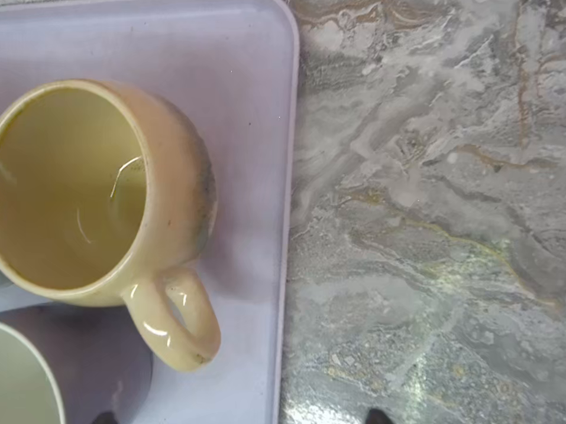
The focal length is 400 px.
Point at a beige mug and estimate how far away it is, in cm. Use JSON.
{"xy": [94, 182], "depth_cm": 22.7}
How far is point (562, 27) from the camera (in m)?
0.199
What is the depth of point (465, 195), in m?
0.207
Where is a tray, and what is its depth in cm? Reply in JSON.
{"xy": [204, 46], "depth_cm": 24.4}
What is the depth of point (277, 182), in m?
0.228
